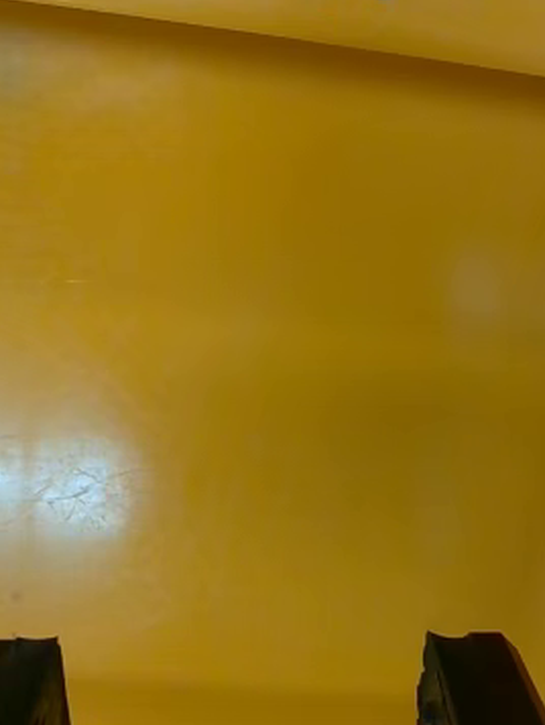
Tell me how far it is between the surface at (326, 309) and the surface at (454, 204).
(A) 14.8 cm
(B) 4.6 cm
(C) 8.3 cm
B
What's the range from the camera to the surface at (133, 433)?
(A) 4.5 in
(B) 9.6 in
B
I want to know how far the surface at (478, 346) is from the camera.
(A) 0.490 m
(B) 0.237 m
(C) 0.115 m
B
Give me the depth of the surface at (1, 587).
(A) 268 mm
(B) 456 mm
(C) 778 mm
A
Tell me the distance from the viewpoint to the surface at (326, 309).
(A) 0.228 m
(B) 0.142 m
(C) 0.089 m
A
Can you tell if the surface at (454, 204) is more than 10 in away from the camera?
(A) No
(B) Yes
A
